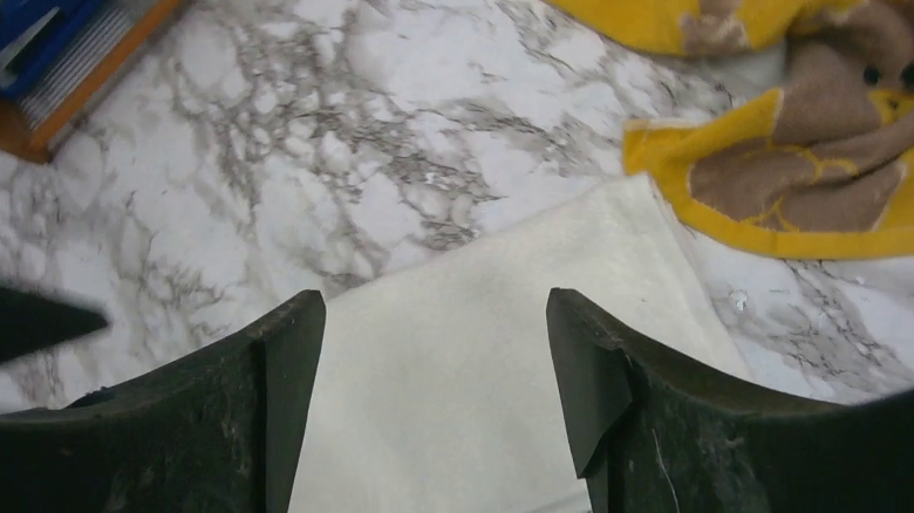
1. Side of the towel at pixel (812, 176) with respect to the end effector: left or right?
It's right for the towel at pixel (812, 176).
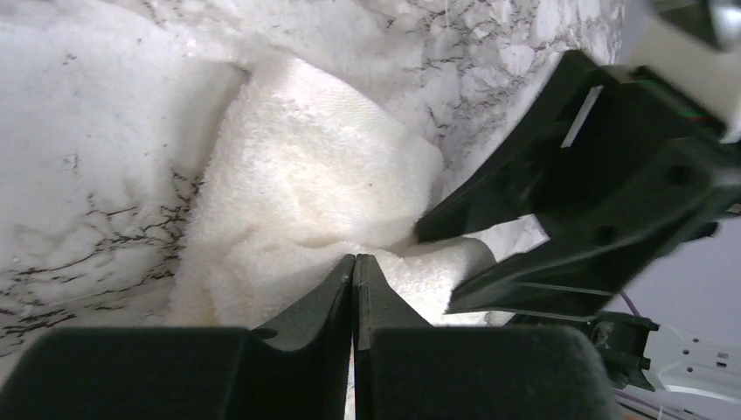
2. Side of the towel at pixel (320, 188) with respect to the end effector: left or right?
It's left for the towel at pixel (320, 188).
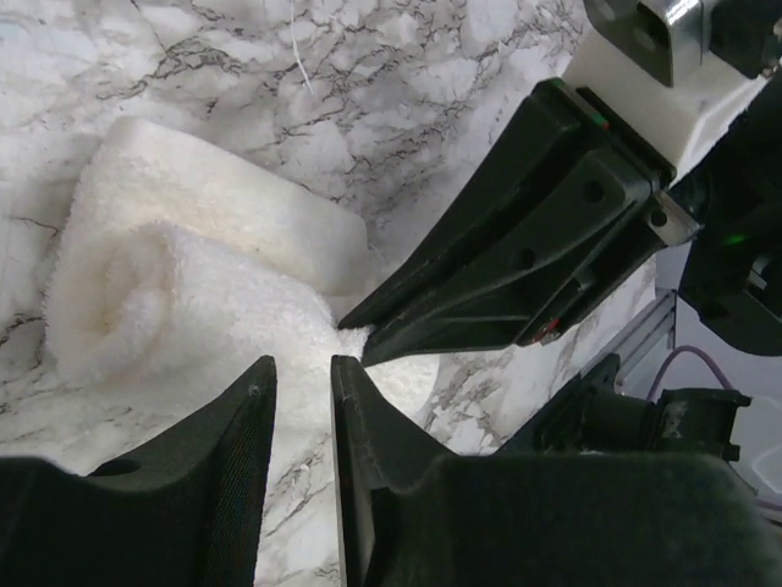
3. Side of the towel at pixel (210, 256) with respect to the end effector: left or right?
It's left for the towel at pixel (210, 256).
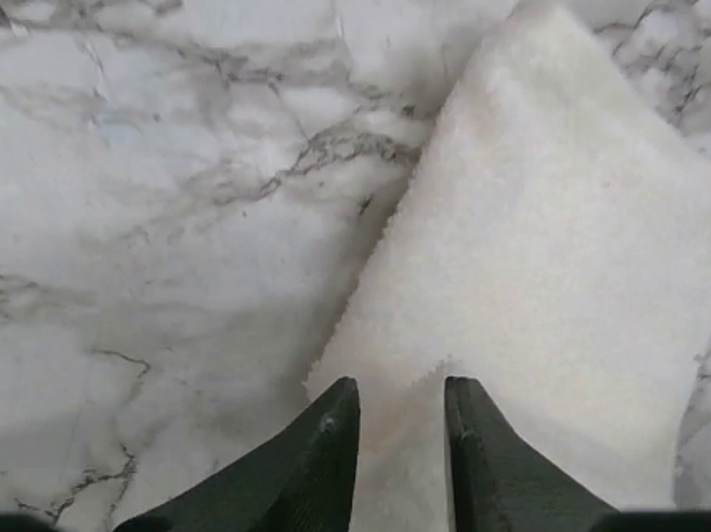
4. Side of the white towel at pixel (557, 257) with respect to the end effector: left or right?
It's right for the white towel at pixel (557, 257).
